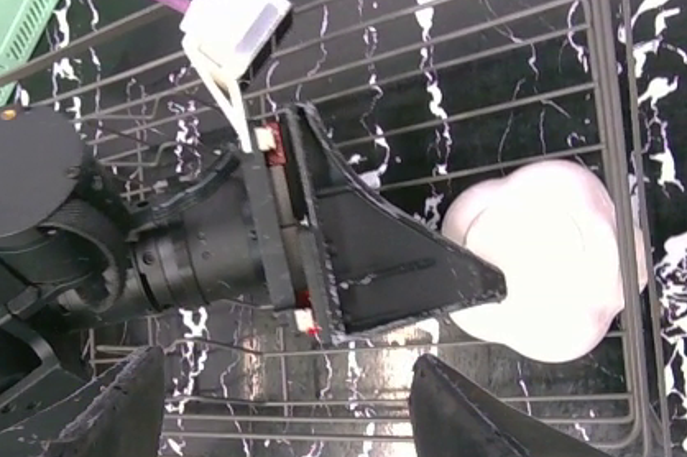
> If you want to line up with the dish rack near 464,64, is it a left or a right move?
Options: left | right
right
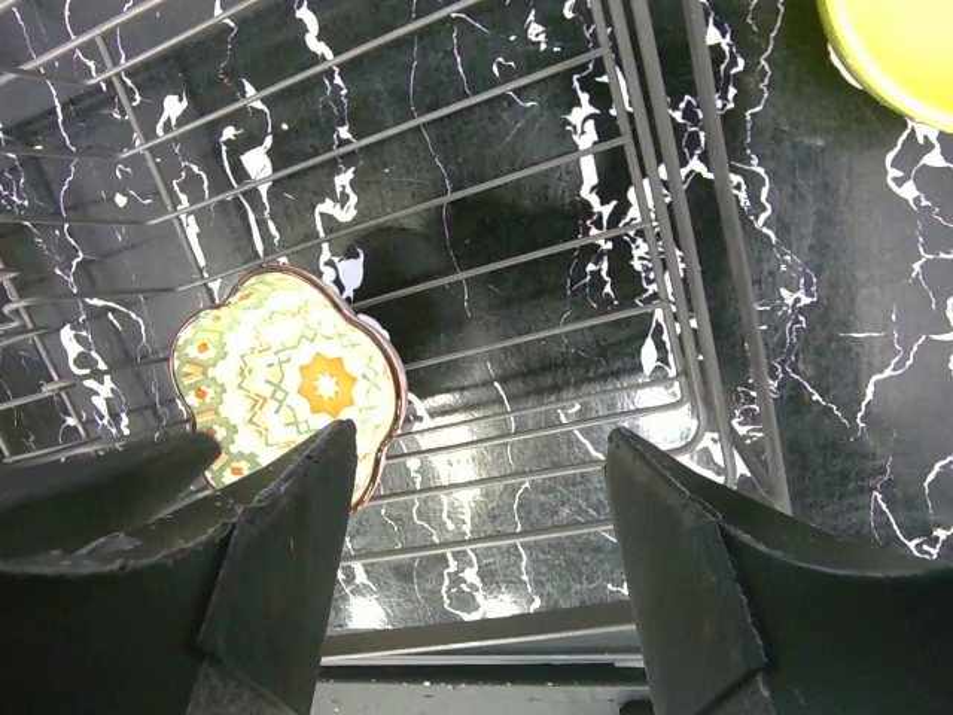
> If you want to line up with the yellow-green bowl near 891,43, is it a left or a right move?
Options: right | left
right
